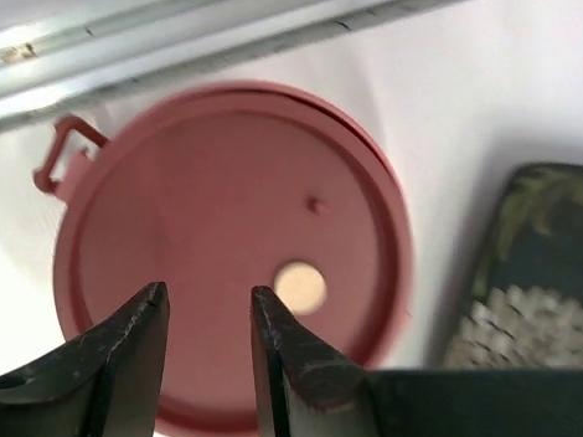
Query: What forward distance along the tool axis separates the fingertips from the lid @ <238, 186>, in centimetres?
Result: 6.0 centimetres from the fingertips.
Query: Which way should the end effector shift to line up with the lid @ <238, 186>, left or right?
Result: Hmm, right.
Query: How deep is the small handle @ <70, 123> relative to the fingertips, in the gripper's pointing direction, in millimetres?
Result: 97 millimetres or so.
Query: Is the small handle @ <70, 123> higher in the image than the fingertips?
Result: Yes.
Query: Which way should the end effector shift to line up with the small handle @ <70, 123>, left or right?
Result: left
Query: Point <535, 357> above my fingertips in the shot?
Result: No.
